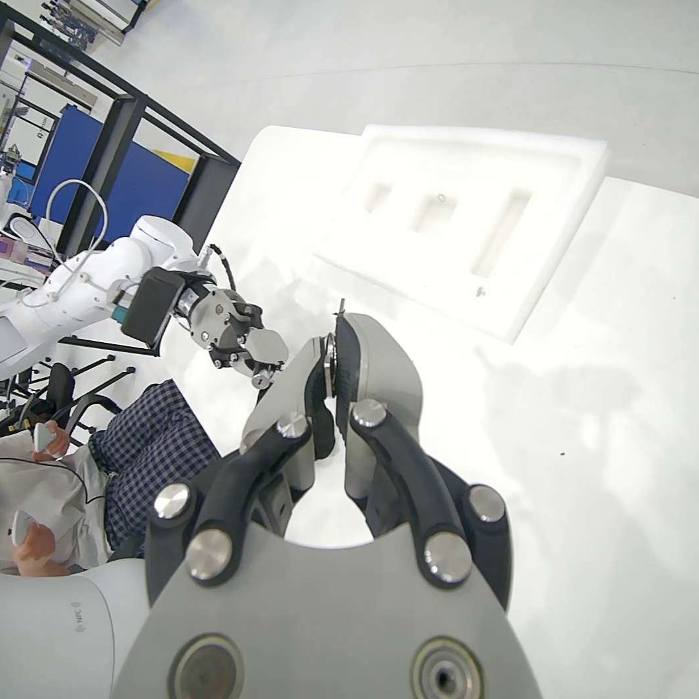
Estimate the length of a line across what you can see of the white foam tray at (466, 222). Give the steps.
Real span ≈ 20.8 cm
Edge pixels: (418, 301), (494, 130)
Apparent span = √((494 - 418)² + (301 - 130)²) = 187 px
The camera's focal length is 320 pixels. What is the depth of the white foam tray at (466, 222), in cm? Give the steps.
Depth = focal length · real span / apparent span = 320 · 20.8 / 187 = 35.6 cm
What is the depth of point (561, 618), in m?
0.261
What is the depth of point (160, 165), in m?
1.856
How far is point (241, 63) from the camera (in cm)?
211.8
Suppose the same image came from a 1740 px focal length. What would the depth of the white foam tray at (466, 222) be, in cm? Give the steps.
Depth = focal length · real span / apparent span = 1740 · 20.8 / 187 = 193.5 cm
